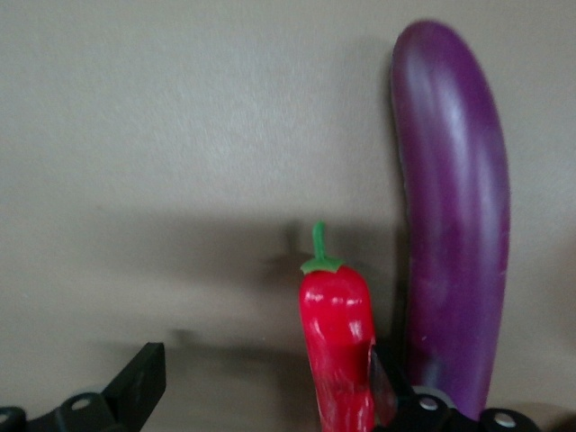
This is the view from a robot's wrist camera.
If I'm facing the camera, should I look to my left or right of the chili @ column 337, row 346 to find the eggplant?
left
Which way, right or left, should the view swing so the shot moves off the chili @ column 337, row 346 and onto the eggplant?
right
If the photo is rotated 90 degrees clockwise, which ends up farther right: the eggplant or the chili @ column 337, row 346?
the eggplant
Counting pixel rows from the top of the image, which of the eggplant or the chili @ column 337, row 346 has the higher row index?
the chili
